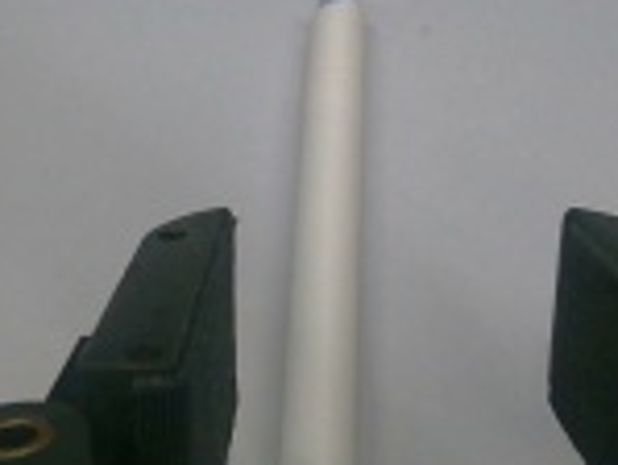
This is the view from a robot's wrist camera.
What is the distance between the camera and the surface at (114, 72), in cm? 21
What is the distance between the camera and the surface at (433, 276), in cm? 18
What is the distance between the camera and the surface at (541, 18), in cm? 23
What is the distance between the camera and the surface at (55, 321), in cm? 17
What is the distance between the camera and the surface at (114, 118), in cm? 20
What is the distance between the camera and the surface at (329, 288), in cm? 17
